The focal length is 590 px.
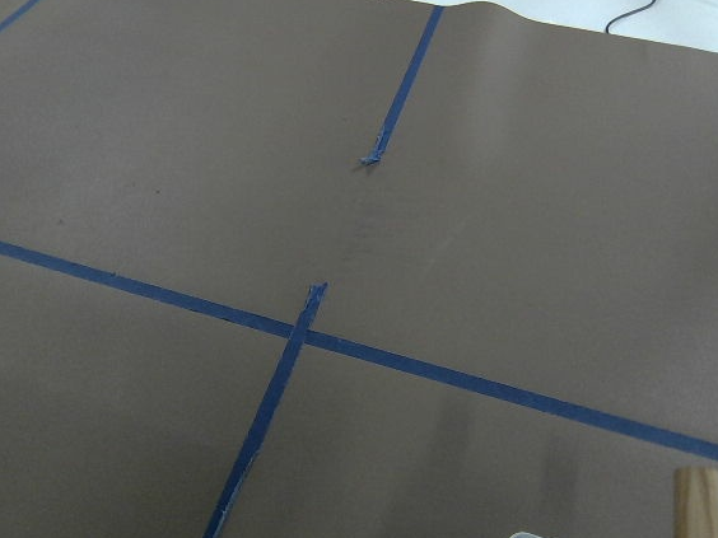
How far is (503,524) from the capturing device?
0.322m

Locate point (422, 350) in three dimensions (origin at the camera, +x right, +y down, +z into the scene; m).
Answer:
(0.040, 0.052, 0.380)

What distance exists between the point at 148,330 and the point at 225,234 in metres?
0.089

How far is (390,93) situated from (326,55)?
0.080 metres

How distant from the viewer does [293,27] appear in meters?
0.573

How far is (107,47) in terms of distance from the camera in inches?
22.08

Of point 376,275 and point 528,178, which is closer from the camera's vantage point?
point 376,275

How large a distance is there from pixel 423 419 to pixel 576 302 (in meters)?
0.133

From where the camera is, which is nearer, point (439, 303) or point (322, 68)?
point (439, 303)

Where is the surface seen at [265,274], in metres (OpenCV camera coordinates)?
(-0.066, 0.004, 0.414)

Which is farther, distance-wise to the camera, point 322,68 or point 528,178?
point 322,68

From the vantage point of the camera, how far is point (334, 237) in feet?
1.412

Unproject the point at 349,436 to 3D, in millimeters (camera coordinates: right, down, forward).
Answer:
(-6, 99, 349)

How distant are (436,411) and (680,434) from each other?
0.140m

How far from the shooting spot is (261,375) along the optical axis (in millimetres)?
371

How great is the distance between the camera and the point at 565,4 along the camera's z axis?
763mm

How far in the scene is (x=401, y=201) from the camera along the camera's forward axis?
0.449m

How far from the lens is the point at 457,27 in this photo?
567 millimetres

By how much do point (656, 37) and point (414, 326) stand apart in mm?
565

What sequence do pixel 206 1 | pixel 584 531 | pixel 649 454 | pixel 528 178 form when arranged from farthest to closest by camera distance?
1. pixel 206 1
2. pixel 528 178
3. pixel 649 454
4. pixel 584 531

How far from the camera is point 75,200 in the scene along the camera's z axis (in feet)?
1.491

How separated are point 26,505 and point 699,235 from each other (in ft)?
1.535

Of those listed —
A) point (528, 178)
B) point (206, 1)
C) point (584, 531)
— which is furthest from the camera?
point (206, 1)
